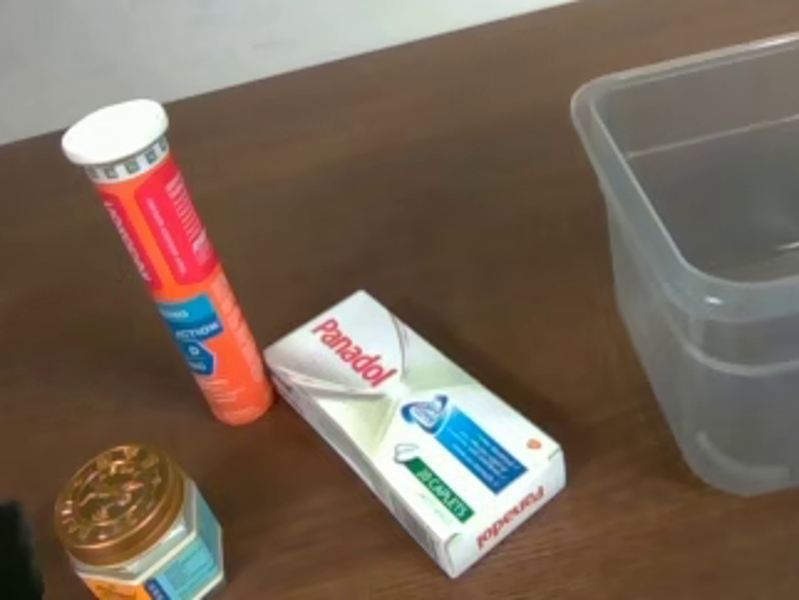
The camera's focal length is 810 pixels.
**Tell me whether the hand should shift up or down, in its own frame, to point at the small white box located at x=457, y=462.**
down

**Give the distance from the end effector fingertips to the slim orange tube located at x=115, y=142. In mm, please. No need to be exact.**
201

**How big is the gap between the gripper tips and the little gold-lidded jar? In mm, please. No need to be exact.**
179

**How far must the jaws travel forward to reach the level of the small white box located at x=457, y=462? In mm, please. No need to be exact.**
139

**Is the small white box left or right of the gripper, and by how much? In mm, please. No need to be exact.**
right by 8

